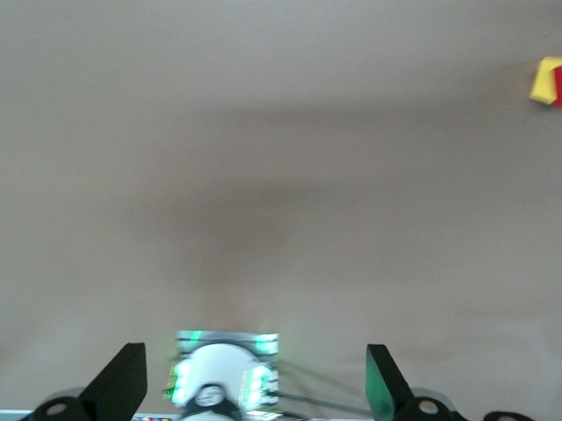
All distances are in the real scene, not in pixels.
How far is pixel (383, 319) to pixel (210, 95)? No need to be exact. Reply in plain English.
The 3D distance between pixel (383, 319) and pixel (210, 95) comes to 508 millimeters.
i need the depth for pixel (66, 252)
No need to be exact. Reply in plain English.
Pixel (66, 252) sits 663 millimeters from the camera.
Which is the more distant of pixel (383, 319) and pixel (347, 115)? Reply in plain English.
As for pixel (383, 319) and pixel (347, 115), the farther away is pixel (383, 319).
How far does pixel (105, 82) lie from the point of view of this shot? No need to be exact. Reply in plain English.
The camera is separated from pixel (105, 82) by 527 millimeters.
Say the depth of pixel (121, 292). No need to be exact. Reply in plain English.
Looking through the camera, pixel (121, 292) is about 700 millimeters away.
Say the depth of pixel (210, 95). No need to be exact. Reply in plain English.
In this image, the depth of pixel (210, 95) is roughly 532 millimeters.
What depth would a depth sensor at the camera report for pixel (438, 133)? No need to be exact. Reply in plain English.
The scene depth at pixel (438, 133) is 548 millimeters.
